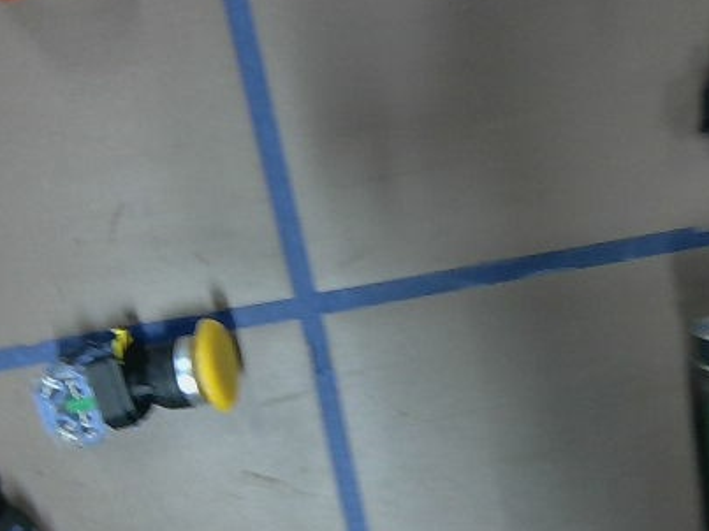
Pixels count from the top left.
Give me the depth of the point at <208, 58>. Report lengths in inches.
12.6 inches
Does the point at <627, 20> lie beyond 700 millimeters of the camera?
No
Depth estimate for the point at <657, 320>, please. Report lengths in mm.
345 millimeters
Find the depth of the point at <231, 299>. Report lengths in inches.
13.5 inches
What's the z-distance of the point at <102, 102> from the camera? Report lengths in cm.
32.5 centimeters
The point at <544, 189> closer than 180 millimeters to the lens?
No
